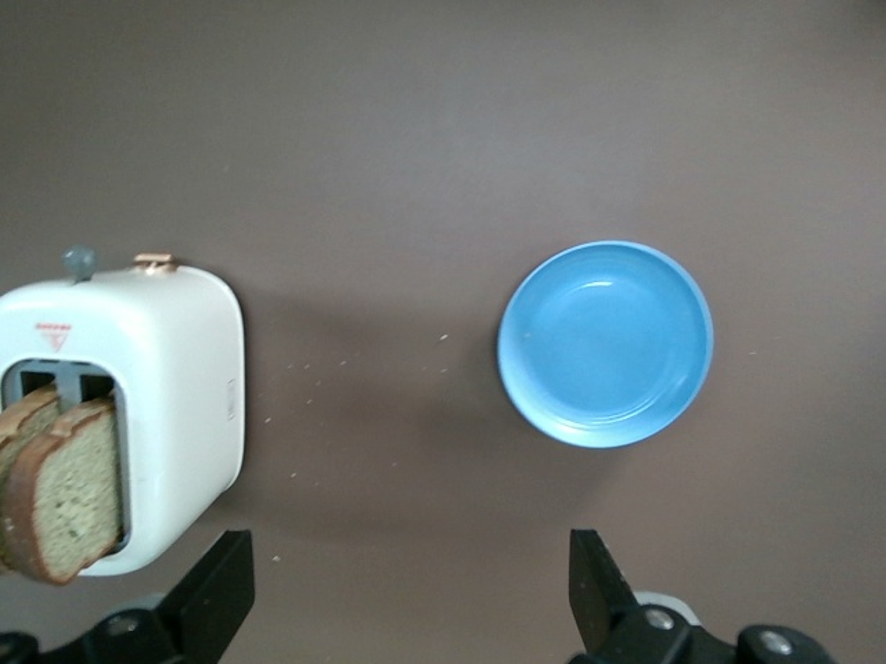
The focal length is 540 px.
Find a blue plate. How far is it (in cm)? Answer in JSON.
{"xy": [605, 345], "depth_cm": 51.9}
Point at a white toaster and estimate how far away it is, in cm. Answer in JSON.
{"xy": [180, 374], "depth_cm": 40.5}
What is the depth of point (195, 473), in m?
0.440
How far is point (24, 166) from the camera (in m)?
0.503
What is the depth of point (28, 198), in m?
0.508
